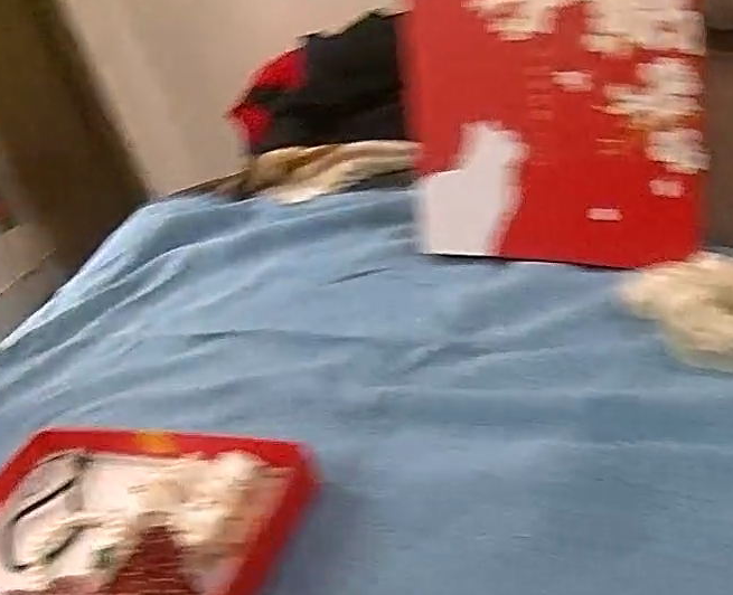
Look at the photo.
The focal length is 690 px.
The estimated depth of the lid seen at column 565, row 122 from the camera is 498mm.
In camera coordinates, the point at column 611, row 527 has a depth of 295mm.
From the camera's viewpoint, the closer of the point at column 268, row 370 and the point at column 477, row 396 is the point at column 477, row 396.
